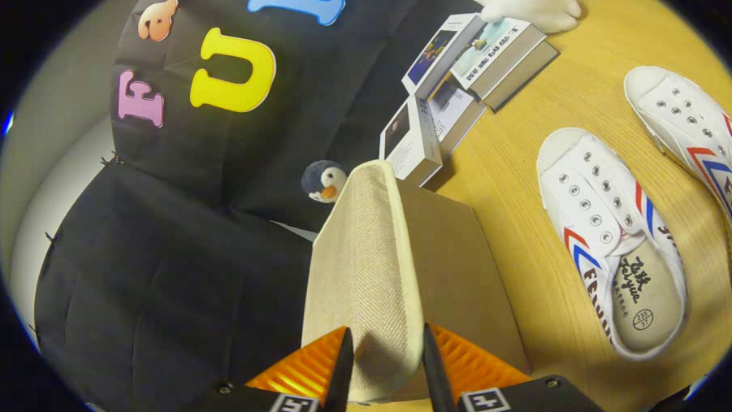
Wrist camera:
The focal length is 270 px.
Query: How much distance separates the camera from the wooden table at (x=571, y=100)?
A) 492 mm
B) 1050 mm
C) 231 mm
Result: C
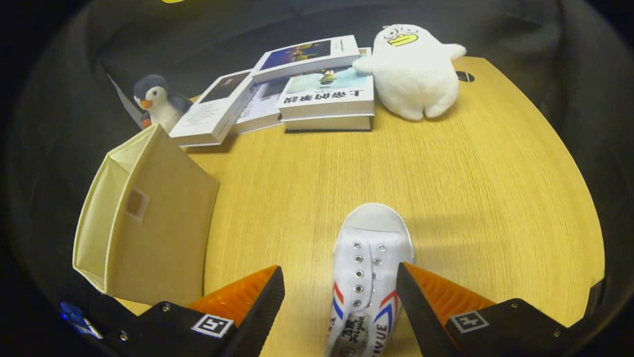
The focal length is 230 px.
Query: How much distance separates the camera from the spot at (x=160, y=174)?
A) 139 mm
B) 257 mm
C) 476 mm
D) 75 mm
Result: B
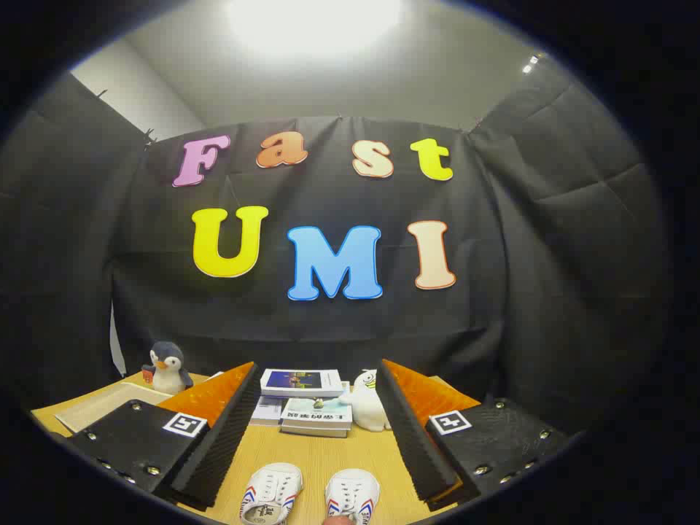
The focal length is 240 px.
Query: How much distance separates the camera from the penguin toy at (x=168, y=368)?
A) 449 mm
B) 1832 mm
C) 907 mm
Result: A
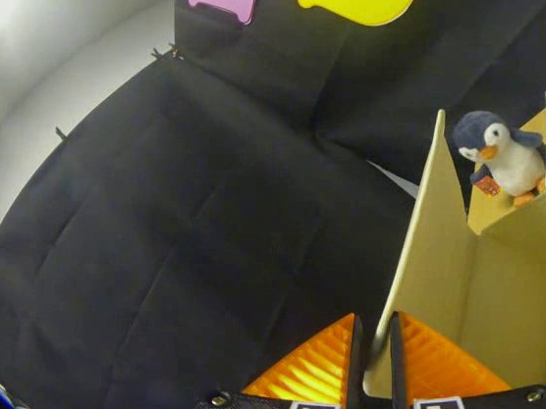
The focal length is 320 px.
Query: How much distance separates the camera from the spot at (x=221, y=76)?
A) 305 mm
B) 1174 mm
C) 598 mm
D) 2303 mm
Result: B
